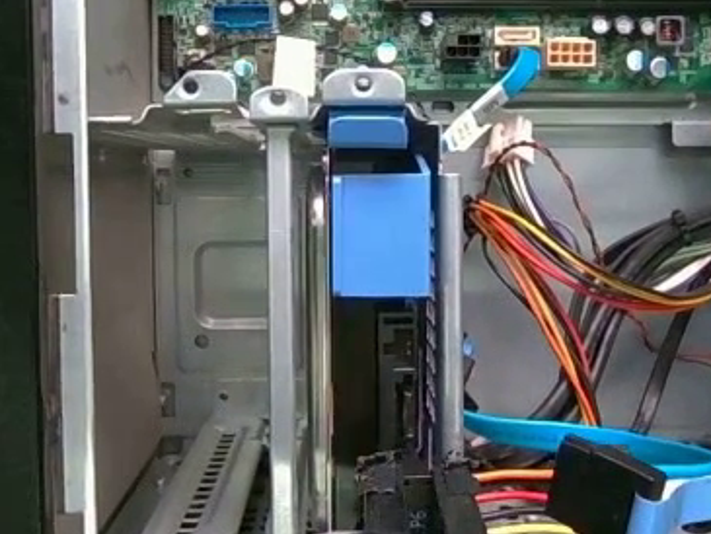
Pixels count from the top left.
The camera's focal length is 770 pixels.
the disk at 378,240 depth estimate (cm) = 16.4
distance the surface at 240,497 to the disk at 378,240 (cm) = 12.0
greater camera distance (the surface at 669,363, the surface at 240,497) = surface at 669,363
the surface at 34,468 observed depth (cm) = 15.2
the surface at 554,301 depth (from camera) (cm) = 25.6
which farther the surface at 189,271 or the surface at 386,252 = surface at 189,271
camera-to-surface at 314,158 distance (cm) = 17.1
